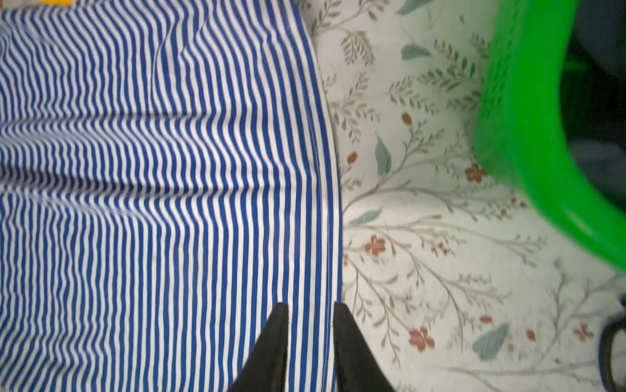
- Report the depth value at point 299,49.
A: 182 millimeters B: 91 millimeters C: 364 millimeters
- A: 182 millimeters
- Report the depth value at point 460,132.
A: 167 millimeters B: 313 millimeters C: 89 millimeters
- A: 167 millimeters
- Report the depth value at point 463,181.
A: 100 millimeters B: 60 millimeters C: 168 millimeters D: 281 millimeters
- C: 168 millimeters
